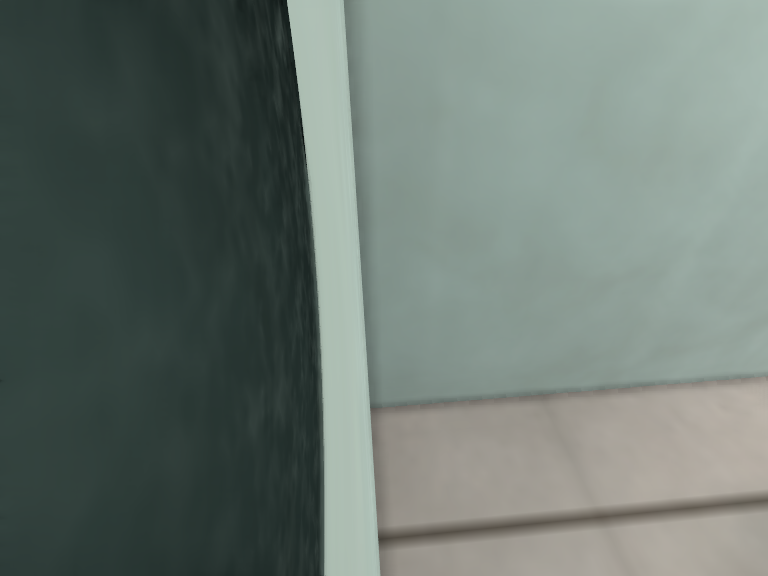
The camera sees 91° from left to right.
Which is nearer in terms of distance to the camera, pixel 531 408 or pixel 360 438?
pixel 360 438

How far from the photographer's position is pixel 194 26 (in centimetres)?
25.4

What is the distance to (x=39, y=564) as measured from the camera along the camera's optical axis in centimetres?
11.3

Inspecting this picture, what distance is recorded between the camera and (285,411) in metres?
0.451

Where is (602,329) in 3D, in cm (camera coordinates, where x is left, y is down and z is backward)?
(-67.2, 12.8, -115.5)

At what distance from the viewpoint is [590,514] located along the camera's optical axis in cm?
101.6

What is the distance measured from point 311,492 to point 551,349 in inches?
34.93

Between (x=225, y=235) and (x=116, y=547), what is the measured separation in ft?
0.657

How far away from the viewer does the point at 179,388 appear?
0.667 feet

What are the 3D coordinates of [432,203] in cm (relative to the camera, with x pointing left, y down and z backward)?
(-11.1, -19.3, -85.9)

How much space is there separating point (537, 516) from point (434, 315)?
605mm

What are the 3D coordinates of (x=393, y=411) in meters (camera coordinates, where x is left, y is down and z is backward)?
(-0.032, 0.422, -1.285)

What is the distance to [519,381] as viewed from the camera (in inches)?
50.21

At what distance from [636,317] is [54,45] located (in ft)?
4.415

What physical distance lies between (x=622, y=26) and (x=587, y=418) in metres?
1.100

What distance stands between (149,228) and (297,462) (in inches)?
16.27

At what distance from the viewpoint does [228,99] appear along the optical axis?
12.38 inches

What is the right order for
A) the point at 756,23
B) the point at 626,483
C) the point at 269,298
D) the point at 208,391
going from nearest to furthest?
the point at 208,391 → the point at 269,298 → the point at 756,23 → the point at 626,483

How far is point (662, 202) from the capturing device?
90.6 cm

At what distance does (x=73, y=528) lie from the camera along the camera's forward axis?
12.7cm

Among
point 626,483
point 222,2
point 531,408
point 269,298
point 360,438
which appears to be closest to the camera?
point 360,438

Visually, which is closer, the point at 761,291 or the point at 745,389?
the point at 761,291

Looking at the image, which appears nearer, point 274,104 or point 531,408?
point 274,104
